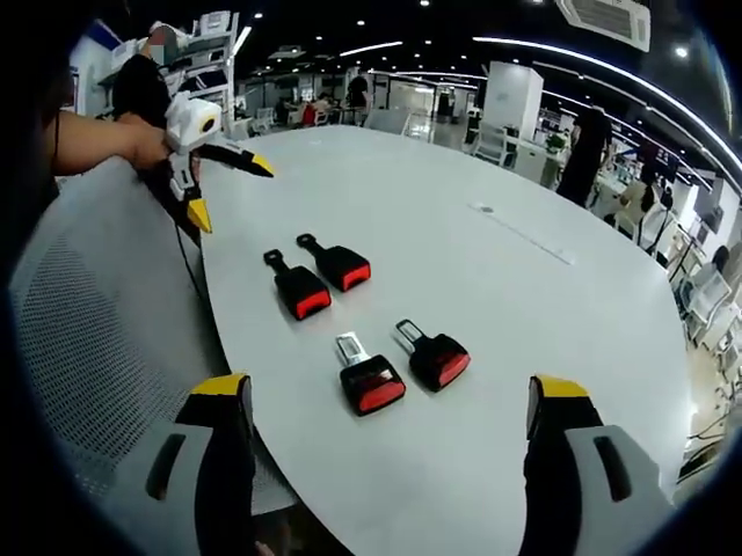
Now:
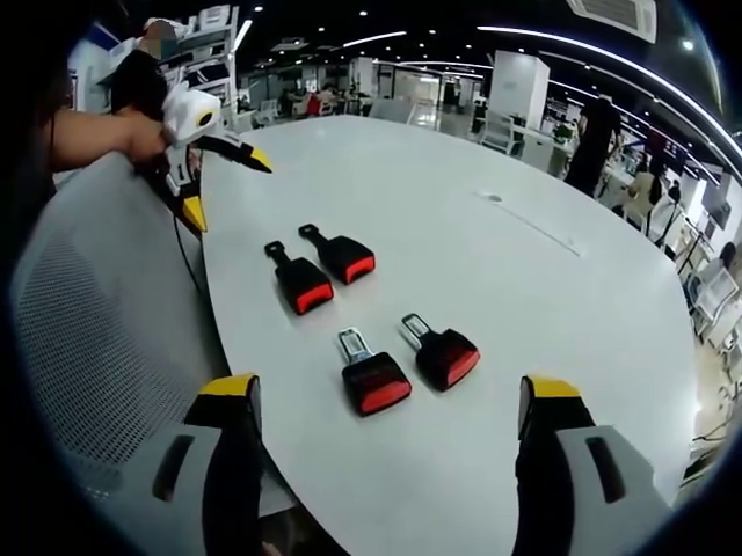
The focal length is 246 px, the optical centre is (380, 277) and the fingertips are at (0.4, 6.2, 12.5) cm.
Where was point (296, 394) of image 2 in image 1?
[296, 395]
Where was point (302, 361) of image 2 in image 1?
[301, 365]
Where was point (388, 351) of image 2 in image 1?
[384, 354]
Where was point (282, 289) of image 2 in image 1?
[281, 295]
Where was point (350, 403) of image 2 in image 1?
[348, 404]
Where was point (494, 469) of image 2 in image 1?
[489, 470]
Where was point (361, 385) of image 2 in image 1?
[358, 386]
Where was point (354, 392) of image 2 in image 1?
[351, 393]
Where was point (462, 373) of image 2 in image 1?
[453, 375]
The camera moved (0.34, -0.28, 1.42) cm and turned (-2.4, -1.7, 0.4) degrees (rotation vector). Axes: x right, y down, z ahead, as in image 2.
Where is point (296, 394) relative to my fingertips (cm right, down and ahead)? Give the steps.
In image 1: (296, 395)
Lens distortion: too large to triangulate
Depth ~ 20.1 cm
Right of the camera ~ -7.8 cm
Down from the camera ~ 10.9 cm
Offset = (right, down, depth) - fingertips = (-7.8, 10.9, 20.1) - (0.4, 6.2, 12.5) = (-8.2, 4.7, 7.6) cm
Between the fingers? no
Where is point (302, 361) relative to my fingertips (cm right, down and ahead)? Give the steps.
In image 1: (301, 365)
Lens distortion: small
Corrected for the turn = (301, 365) rotated by (2.4, 1.7, -0.4) degrees = (311, 353)
Disparity in x = 311 - 302 = 9 px, too small to triangulate
Depth ~ 22.7 cm
Right of the camera ~ -7.8 cm
Down from the camera ~ 8.5 cm
Offset = (right, down, depth) - fingertips = (-7.8, 8.5, 22.7) - (0.4, 6.2, 12.5) = (-8.2, 2.3, 10.2) cm
Between the fingers? no
